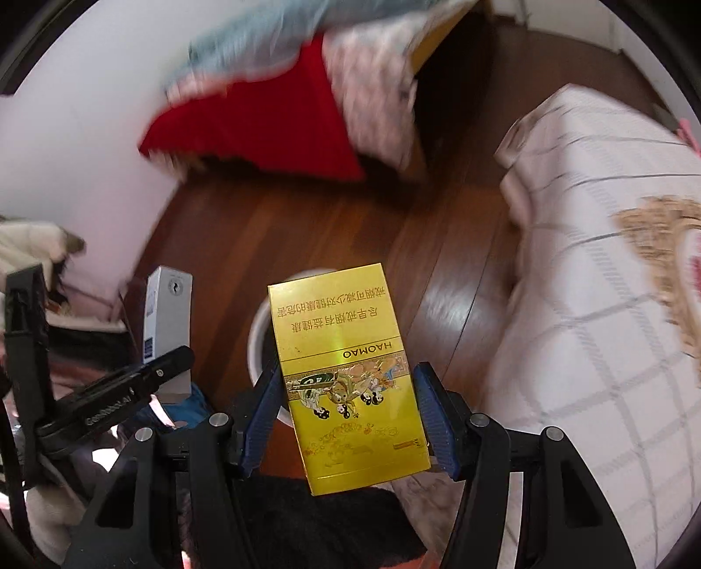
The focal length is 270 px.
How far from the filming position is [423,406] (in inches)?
3.96

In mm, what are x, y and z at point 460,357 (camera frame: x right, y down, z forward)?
(242, 129, 540)

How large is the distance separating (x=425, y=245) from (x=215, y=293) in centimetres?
74.1

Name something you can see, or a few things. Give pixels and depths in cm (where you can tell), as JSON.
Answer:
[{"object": "blue carton", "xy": [169, 320]}, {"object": "flat yellow HAOMAO box", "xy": [346, 372], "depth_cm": 11.4}, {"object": "bin", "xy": [259, 333], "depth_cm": 43.3}]

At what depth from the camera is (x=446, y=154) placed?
2.358ft

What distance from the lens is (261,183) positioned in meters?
1.02

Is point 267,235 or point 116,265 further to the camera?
point 116,265

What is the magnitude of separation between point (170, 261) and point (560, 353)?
1487 mm

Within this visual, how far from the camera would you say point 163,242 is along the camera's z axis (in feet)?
4.18

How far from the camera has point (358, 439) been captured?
10.5 cm

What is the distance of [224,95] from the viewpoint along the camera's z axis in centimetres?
56.4

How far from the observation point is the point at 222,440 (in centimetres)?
6.7

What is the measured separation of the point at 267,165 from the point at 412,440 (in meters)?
0.96

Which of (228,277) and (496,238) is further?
(228,277)

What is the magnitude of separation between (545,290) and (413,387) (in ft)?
0.46

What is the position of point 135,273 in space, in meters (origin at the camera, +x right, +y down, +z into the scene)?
(-1.314, -0.147, 1.282)

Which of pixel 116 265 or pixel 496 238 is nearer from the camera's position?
pixel 496 238

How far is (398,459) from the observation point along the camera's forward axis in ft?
0.34
